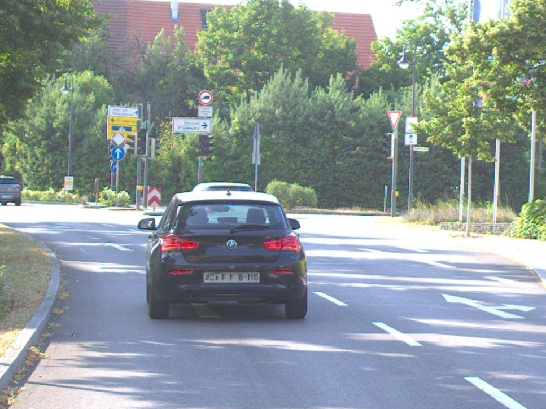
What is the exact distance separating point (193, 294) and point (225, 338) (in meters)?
1.82

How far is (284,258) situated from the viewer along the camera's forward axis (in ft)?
69.0

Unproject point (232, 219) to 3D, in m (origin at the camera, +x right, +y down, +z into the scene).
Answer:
(-0.43, 0.16, 21.07)

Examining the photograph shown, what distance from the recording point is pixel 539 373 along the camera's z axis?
15.9m

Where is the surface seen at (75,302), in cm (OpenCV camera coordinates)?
(-248, 123, 2444)

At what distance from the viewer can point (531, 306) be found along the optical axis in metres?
24.6

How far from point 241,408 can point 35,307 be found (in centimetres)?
867

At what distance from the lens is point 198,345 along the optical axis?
60.4ft

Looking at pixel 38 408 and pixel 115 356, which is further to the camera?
pixel 115 356

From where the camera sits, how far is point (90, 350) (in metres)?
17.6

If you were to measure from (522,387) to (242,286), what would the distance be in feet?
20.9

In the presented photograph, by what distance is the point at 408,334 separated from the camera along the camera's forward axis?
64.9 ft

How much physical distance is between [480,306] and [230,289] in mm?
5088

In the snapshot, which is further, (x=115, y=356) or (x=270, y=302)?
(x=270, y=302)

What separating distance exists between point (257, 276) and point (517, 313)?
3.99 m

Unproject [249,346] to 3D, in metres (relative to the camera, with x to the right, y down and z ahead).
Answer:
(-0.22, 1.33, 18.33)

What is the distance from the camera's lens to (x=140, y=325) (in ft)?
67.8

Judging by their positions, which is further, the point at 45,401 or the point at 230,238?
the point at 230,238

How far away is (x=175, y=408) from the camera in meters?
13.2

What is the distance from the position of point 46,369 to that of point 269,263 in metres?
5.27

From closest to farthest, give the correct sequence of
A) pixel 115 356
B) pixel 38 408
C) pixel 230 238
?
pixel 38 408 → pixel 115 356 → pixel 230 238

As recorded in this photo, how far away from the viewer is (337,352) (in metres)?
17.7

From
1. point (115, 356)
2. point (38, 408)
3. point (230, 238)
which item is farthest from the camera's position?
point (230, 238)
